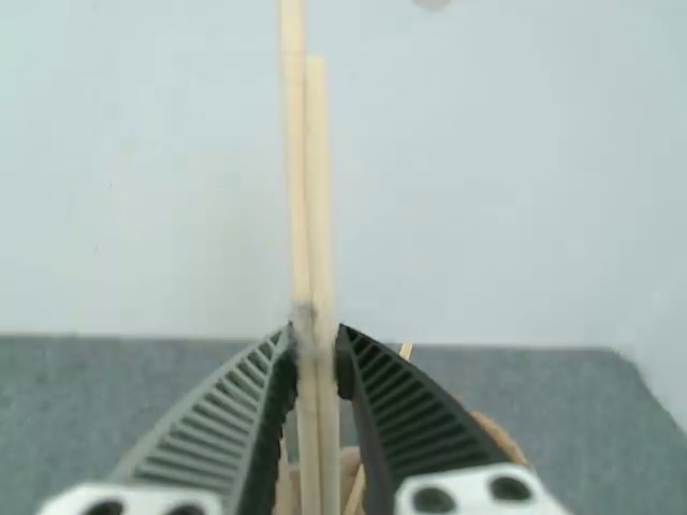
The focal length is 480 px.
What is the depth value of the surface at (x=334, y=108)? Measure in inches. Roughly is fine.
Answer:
14 inches
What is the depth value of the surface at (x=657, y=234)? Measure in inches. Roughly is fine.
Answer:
22 inches
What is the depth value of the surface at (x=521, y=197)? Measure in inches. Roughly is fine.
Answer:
19 inches
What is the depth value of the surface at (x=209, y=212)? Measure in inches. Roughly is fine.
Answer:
15 inches
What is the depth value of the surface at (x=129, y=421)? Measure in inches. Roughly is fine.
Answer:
16 inches
